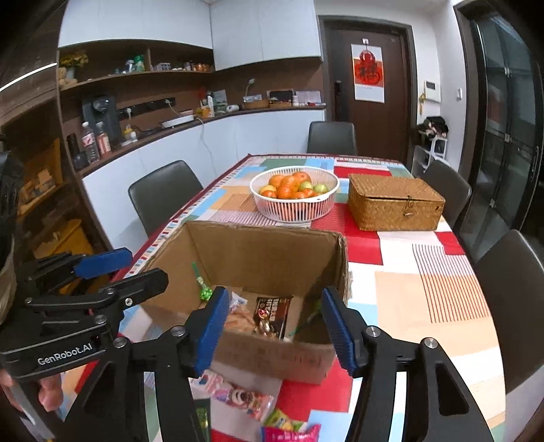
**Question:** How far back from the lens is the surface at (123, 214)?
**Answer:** Close to 87.8 cm.

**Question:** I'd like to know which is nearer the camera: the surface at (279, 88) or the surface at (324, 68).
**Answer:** The surface at (324, 68) is nearer.

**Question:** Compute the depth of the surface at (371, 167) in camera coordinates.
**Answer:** That's 86.4 cm.

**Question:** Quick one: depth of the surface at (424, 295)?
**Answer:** Somewhere near 30.6 cm.

